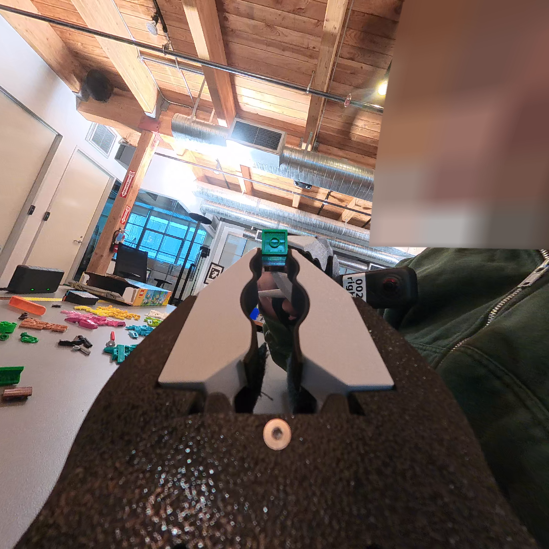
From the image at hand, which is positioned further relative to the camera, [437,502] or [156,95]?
[156,95]

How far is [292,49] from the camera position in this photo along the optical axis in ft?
7.977

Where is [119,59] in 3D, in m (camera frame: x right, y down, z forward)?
(-1.865, -2.593, 2.779)

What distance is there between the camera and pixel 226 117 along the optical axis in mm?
3184

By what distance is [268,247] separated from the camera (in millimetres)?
141

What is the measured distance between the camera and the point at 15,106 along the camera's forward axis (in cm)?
303.0

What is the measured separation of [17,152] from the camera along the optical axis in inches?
126.08

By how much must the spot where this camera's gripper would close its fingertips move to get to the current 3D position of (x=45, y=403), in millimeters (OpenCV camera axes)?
(-189, 122, 38)

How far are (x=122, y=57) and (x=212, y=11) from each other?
4.539 ft

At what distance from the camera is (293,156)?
9.657 ft

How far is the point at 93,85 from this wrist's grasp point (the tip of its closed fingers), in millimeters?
5132

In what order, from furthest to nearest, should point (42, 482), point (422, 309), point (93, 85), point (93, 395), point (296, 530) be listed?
1. point (93, 85)
2. point (422, 309)
3. point (93, 395)
4. point (42, 482)
5. point (296, 530)

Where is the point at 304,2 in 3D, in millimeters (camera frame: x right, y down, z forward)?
(268, -2414, 2044)

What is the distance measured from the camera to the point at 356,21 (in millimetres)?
2064

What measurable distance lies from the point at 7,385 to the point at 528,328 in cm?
41.9

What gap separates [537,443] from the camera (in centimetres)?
12.9

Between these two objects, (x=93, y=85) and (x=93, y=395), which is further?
(x=93, y=85)

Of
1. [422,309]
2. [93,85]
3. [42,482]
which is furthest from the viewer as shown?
[93,85]

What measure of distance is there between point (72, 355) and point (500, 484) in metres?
0.418

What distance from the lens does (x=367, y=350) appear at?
0.239ft

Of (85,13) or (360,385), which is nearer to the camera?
(360,385)

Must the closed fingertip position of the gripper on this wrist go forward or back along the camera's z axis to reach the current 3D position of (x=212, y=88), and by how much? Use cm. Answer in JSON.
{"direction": "forward", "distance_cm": 262.4}

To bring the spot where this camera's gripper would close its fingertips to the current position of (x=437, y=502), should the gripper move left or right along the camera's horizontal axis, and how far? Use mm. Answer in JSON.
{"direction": "right", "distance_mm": 29}

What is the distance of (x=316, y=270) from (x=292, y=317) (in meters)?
0.132

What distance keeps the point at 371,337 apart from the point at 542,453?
150mm

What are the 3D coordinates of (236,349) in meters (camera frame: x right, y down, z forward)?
(-0.012, 0.024, 0.073)

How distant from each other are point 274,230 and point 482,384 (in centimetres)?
19.8
